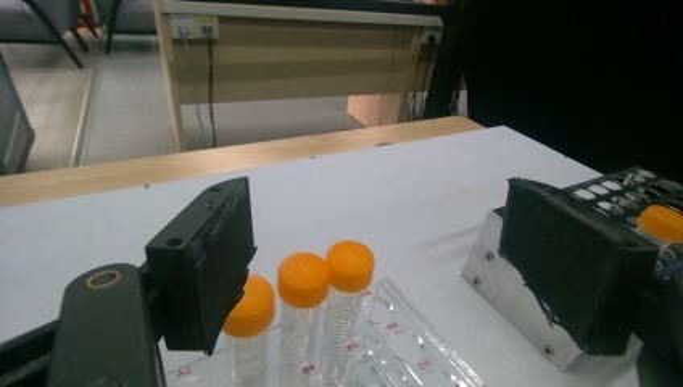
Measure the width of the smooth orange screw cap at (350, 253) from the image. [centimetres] approximately 1.7 cm
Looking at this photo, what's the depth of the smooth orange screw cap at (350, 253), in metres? approximately 0.147 m
